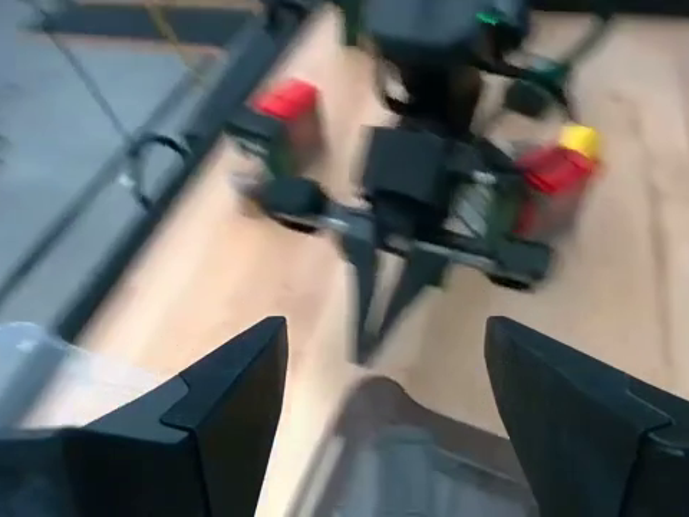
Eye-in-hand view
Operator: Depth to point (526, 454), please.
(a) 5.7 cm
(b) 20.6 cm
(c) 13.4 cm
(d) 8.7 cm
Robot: d
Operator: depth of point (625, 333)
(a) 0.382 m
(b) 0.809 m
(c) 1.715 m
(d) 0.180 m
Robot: a
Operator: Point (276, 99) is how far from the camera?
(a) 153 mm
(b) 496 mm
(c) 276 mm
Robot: b
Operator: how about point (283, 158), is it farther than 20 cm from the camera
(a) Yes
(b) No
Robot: a
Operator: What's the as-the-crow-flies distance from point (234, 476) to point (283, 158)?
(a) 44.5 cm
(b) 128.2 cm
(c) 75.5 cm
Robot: a
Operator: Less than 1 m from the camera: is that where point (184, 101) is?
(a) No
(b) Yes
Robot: a
